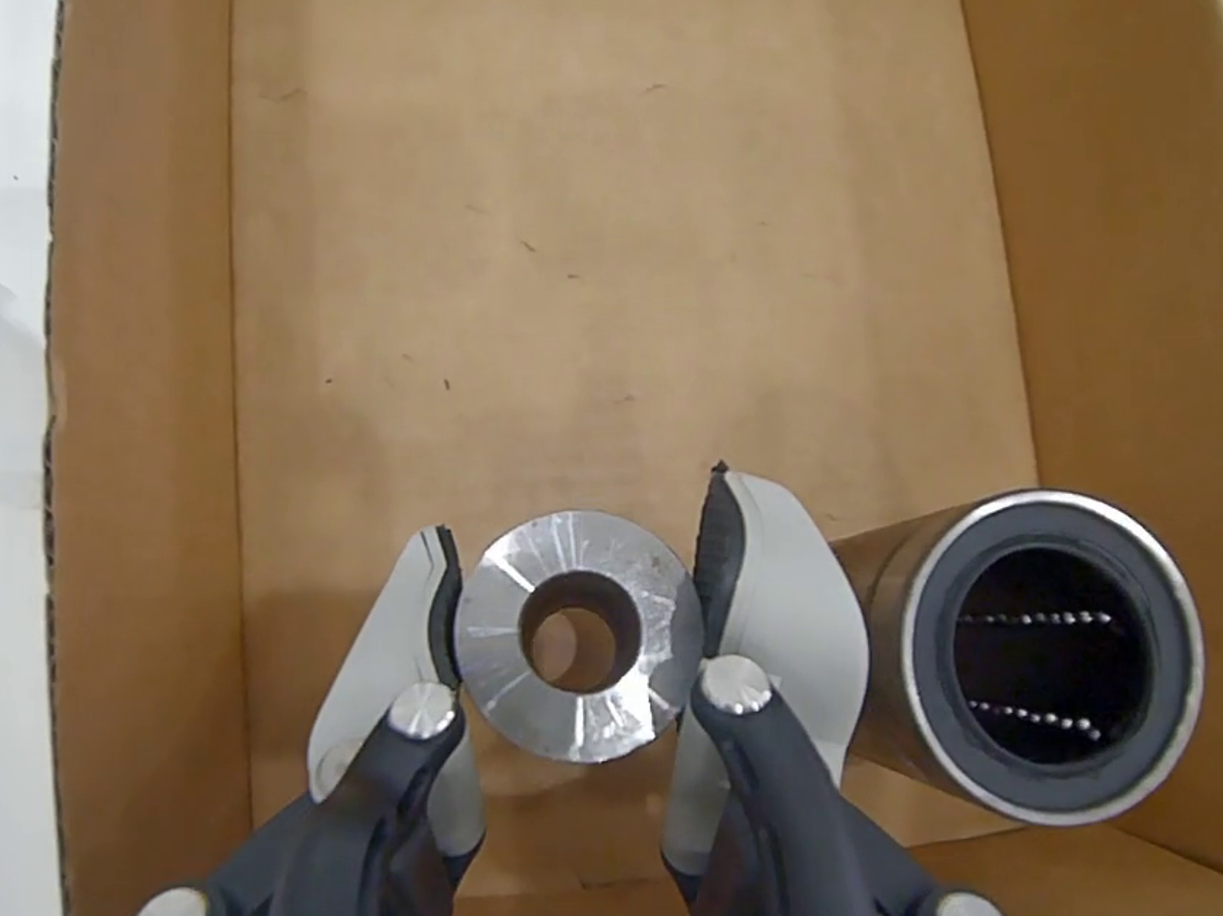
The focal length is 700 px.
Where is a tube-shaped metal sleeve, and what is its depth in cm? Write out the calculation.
Position in the image: (897, 599)
Endpoints: (1009, 492), (1040, 824)
Apparent size = sqrt((1040 - 1009)^2 + (824 - 492)^2) = 333 px
True size: about 5.0 cm
Distance = focal length * true size / apparent size = 700 * 5.0 / 333 = 10.5 cm
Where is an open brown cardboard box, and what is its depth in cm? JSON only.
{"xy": [598, 154], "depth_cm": 17.8}
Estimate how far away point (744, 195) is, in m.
0.181
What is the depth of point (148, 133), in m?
0.131
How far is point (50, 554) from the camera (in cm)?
9.7
